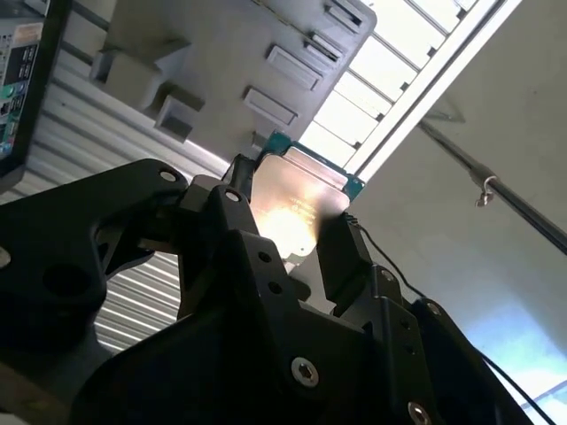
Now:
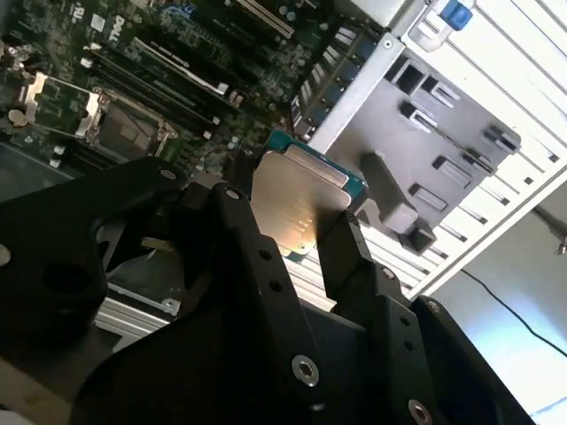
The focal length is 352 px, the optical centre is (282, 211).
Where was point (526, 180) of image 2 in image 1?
[402, 86]
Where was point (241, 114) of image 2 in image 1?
out of view
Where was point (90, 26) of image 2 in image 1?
out of view
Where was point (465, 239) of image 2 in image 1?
hidden
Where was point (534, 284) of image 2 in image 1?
[506, 271]
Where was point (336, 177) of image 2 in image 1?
moved
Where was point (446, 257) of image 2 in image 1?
hidden
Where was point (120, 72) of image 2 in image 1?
out of view
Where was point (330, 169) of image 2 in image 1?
moved
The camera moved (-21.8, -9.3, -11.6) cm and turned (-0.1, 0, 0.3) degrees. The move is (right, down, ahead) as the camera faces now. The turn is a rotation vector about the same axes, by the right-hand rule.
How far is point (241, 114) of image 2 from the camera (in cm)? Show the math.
In image 1: out of view, so can't triangulate
Estimated depth ≈ 41.4 cm
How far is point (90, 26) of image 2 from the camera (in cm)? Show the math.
In image 1: out of view, so can't triangulate
Estimated depth ≈ 36.4 cm
